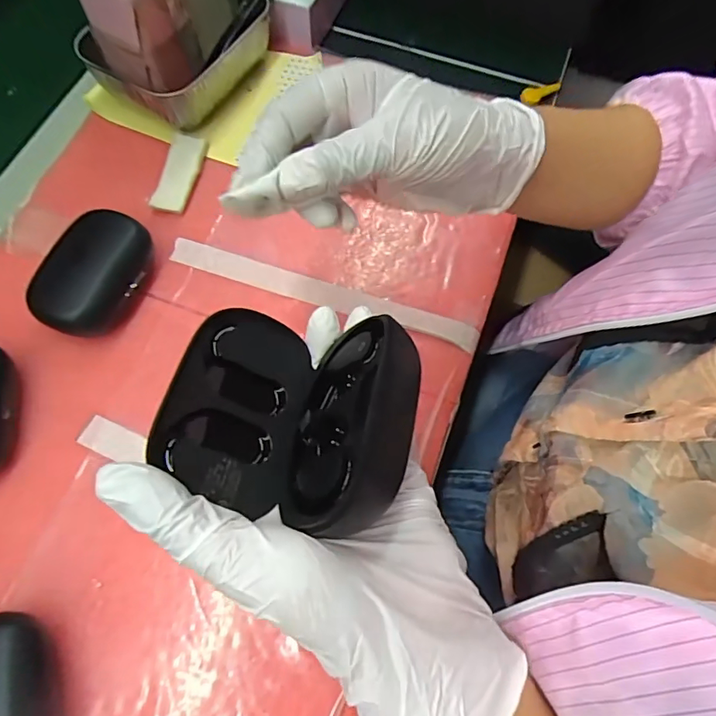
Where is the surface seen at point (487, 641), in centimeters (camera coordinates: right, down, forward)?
(4.5, 10.0, 17.5)

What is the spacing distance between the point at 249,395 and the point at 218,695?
16.7 cm

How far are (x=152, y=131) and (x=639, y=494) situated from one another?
0.405 metres

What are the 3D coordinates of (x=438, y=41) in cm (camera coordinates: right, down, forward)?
(6.9, -27.1, 42.5)

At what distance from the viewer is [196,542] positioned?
16.1 centimetres

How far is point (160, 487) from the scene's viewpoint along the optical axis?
0.533 feet

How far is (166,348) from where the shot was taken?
0.327m

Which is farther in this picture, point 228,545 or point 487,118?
point 487,118

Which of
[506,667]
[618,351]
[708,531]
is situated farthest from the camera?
[618,351]

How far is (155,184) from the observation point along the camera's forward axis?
0.367m

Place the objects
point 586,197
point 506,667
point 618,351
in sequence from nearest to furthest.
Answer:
point 506,667 < point 618,351 < point 586,197

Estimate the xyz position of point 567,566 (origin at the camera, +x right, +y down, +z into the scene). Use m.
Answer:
(0.078, 0.077, 0.185)

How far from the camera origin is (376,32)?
0.439m

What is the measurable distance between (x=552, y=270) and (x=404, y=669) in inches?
19.76

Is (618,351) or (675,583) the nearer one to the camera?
(675,583)

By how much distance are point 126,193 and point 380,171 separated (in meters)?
0.232

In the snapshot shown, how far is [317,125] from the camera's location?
22.5 centimetres

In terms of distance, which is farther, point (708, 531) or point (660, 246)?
point (660, 246)

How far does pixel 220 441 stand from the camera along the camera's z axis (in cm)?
20.3

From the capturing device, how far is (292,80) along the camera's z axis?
0.407 meters

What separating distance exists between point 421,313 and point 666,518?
0.668 feet

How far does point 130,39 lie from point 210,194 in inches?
4.14

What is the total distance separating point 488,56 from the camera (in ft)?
1.445
